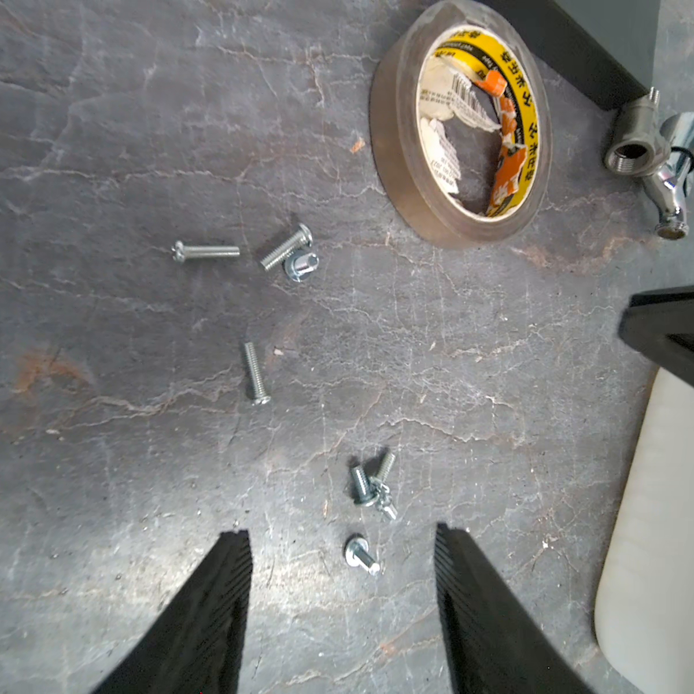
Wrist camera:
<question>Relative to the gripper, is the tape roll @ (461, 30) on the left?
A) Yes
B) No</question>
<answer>B) No</answer>
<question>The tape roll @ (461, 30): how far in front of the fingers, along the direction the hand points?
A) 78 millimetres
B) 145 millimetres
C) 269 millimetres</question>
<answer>B) 145 millimetres</answer>
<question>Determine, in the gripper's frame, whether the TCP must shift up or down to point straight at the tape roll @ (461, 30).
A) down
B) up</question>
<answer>B) up</answer>
